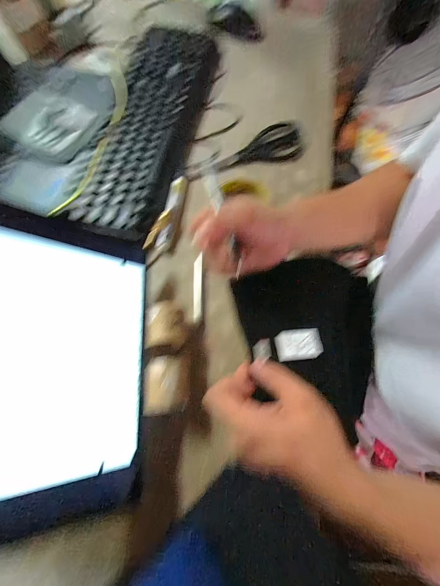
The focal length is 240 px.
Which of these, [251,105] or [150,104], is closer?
[150,104]

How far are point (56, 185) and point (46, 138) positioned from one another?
0.104 metres

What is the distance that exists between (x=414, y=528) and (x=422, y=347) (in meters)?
0.150

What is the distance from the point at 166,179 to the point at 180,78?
0.681 feet

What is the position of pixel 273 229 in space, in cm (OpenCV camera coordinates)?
(5.3, -6.3, 23.8)

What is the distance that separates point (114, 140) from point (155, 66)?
17.6cm

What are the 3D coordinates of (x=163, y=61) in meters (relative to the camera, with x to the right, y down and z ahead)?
(-0.098, -0.400, 0.420)

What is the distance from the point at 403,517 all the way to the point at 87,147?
1.755 ft

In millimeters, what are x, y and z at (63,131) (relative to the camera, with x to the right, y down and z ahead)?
(-256, -264, 397)

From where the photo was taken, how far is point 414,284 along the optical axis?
0.249 m

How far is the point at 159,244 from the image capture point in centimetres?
32.1

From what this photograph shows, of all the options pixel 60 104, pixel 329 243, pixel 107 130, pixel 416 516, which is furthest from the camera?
pixel 60 104

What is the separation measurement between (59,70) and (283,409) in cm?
67.0

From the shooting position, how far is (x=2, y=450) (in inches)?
7.18

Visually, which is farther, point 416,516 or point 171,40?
point 171,40

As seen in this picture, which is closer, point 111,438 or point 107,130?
point 111,438

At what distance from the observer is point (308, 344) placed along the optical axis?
0.788 ft

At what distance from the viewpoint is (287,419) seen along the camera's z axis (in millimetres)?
184

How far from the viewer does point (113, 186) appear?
13.18 inches

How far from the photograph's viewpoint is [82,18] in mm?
469

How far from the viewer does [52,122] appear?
0.404 meters

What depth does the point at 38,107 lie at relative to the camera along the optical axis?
1.357 ft

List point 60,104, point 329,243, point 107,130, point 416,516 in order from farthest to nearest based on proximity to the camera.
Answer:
1. point 60,104
2. point 107,130
3. point 329,243
4. point 416,516
